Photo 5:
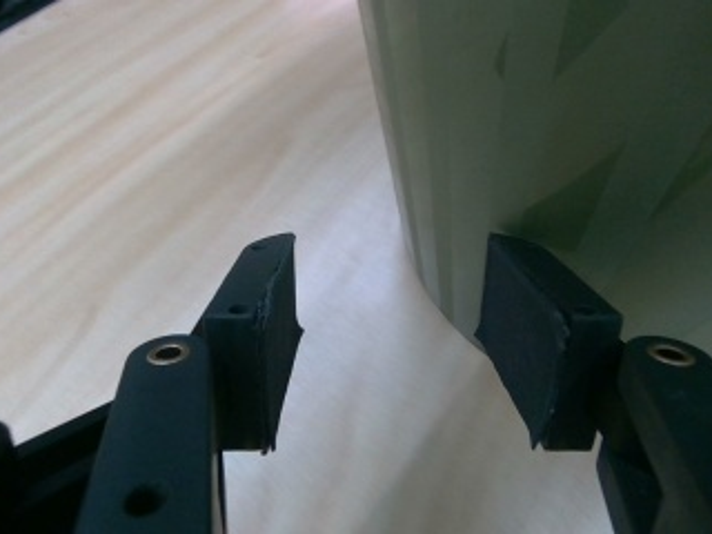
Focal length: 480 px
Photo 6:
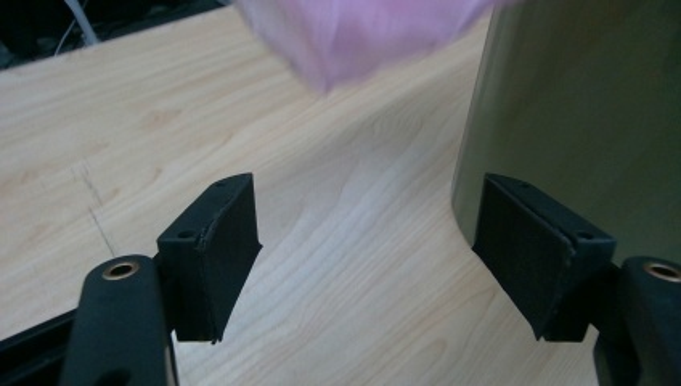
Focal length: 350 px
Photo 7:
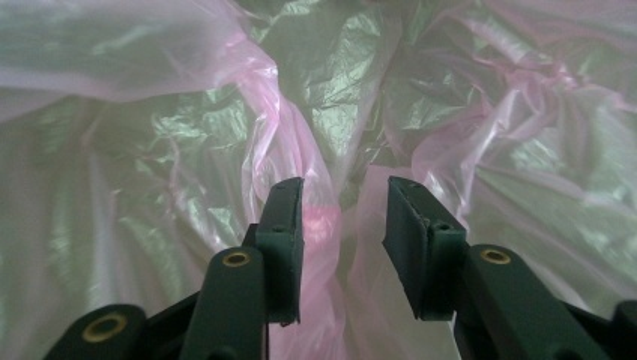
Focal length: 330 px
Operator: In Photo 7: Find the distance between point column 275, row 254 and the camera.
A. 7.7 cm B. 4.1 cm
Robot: A. 7.7 cm
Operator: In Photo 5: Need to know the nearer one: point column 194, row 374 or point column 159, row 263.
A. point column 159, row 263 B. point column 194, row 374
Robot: B. point column 194, row 374
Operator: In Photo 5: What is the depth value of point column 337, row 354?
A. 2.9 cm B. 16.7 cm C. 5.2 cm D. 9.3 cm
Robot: B. 16.7 cm
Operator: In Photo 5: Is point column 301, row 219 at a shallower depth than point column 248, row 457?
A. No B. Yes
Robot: A. No
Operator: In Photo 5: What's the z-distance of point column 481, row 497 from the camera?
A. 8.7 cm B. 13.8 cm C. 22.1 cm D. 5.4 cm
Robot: B. 13.8 cm
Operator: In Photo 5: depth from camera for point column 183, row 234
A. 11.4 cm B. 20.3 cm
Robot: B. 20.3 cm
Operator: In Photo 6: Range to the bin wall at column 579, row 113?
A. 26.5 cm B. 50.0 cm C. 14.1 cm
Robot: C. 14.1 cm
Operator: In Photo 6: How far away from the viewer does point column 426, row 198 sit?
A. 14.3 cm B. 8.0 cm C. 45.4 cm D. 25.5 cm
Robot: D. 25.5 cm
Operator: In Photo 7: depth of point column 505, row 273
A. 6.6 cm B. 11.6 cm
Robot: A. 6.6 cm
